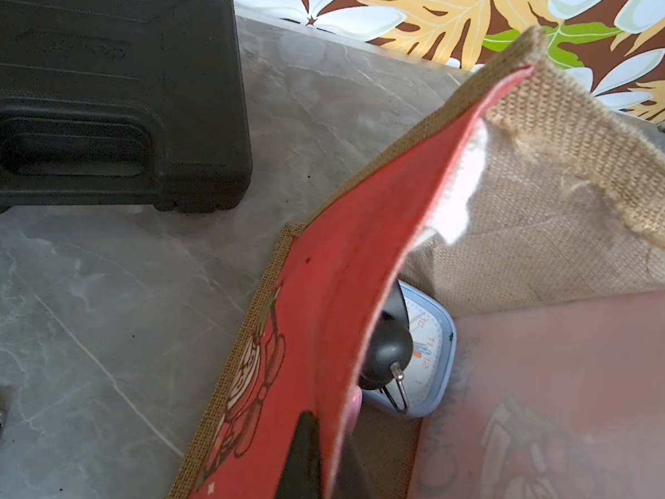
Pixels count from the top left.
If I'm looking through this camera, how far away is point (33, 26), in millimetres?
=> 237 millimetres
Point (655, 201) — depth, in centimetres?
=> 15 centimetres
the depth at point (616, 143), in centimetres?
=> 13 centimetres
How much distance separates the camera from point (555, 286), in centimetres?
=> 25 centimetres
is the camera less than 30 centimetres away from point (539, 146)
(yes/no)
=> yes
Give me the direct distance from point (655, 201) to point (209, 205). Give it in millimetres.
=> 271 millimetres
